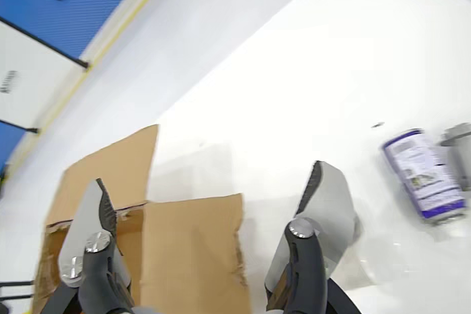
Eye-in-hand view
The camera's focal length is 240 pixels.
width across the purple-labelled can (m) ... 0.05
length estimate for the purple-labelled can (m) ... 0.09
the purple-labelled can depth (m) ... 0.23
